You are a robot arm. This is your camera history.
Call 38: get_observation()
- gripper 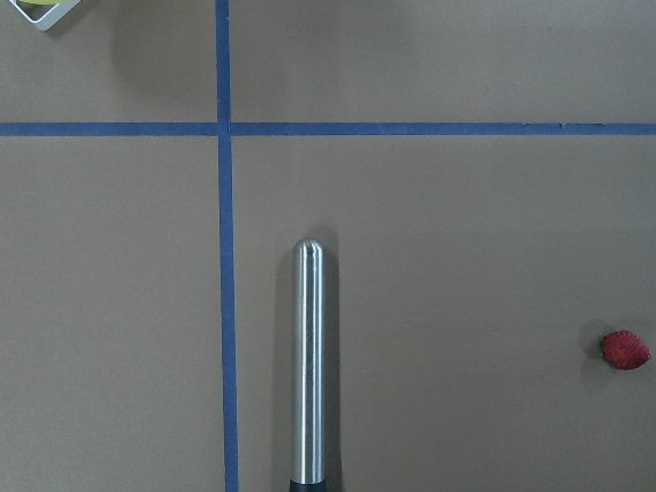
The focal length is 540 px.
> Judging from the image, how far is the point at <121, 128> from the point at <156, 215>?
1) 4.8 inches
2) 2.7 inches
2
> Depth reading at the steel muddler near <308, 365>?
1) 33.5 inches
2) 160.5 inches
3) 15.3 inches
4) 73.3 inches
3
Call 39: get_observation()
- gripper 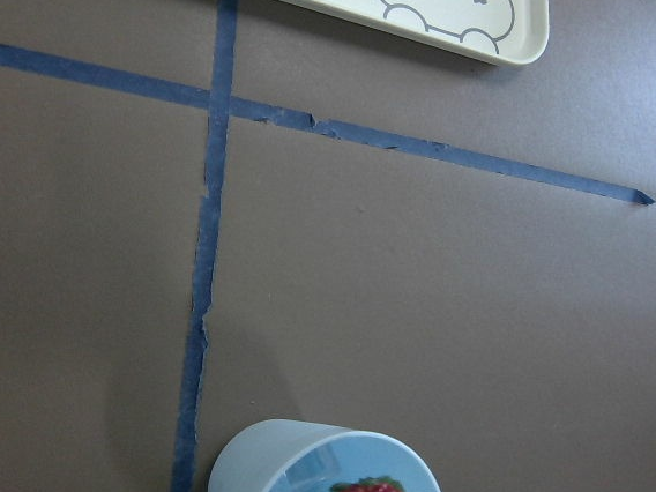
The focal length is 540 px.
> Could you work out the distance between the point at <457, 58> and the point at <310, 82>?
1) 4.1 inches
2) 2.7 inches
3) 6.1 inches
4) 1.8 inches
1
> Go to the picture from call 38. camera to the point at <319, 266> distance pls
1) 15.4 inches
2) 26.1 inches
1
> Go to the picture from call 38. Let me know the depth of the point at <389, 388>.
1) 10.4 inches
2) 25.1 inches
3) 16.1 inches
3
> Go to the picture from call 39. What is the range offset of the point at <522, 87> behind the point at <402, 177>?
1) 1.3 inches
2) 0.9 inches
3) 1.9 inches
3
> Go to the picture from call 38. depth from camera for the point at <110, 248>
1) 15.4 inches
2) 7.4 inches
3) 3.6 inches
1
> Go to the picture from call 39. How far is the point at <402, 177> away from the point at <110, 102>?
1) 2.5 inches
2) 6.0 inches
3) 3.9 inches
2
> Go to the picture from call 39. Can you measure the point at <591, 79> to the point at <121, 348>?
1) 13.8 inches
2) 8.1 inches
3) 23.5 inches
1
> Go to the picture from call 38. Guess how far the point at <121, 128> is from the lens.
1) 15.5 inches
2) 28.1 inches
1
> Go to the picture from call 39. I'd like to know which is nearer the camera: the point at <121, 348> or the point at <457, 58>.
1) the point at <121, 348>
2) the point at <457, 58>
1
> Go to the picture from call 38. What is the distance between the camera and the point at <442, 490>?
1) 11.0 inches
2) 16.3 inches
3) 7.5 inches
2
